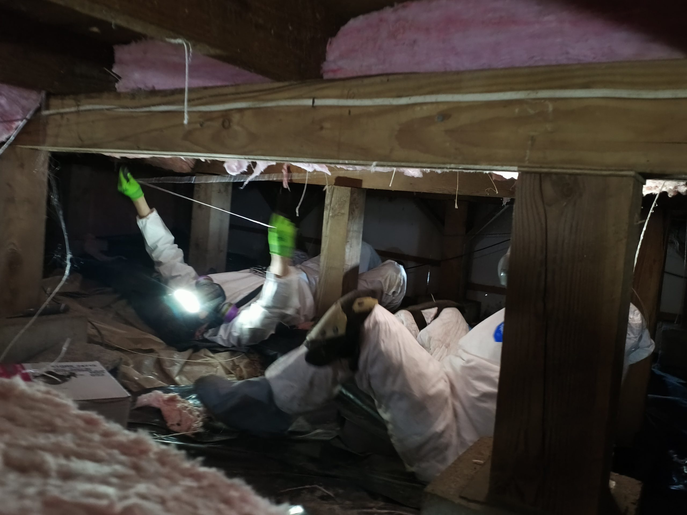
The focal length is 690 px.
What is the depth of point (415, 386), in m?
2.088
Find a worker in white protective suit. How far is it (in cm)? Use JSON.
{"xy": [391, 373], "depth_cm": 211.8}
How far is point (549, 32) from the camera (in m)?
1.216
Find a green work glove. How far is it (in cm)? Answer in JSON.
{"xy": [281, 236], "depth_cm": 281.5}
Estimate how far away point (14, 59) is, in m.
1.519
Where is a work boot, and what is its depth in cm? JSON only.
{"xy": [341, 330], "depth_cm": 217.8}
